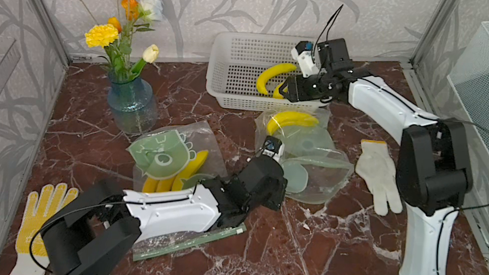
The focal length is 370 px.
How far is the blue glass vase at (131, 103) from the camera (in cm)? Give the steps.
Edges: (108, 103), (154, 103)
Actual size ~ 12.1 cm
Size in pixels = 154 - 108 = 46 px
Depth = focal length * actual size / size in pixels = 370 * 12.1 / 46 = 97.3 cm
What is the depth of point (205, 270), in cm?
82.0
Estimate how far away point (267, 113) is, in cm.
102.6
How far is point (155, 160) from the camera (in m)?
0.919
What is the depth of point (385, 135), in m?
1.051
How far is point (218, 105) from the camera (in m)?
1.095
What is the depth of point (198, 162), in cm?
96.0
